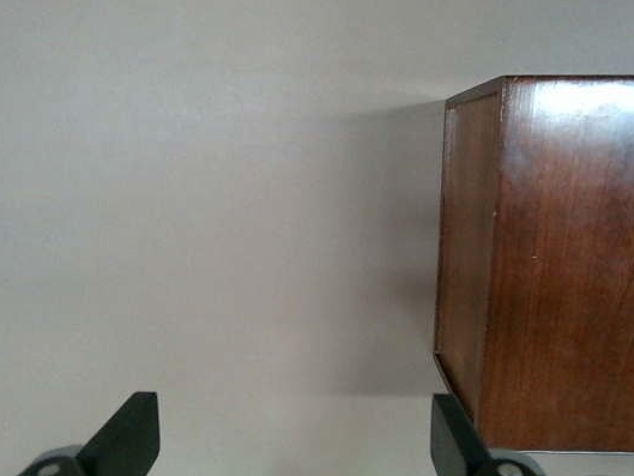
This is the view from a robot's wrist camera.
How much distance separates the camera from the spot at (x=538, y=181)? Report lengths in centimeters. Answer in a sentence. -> The distance from the camera to the spot at (x=538, y=181) is 38.8 centimeters.
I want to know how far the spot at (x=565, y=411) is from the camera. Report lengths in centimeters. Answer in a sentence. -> The spot at (x=565, y=411) appears at a camera distance of 42.6 centimeters.
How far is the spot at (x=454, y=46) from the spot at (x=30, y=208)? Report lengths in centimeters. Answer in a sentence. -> Going straight from the spot at (x=454, y=46) to the spot at (x=30, y=208) covers 59.5 centimeters.
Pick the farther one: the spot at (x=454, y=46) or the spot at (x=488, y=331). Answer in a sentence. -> Between the spot at (x=454, y=46) and the spot at (x=488, y=331), the more distant from the lens is the spot at (x=454, y=46).
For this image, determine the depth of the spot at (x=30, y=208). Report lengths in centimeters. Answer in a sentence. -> The distance from the camera to the spot at (x=30, y=208) is 63.3 centimeters.
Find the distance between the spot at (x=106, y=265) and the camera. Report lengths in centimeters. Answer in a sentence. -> From the look of it, the spot at (x=106, y=265) is 64.3 centimeters from the camera.
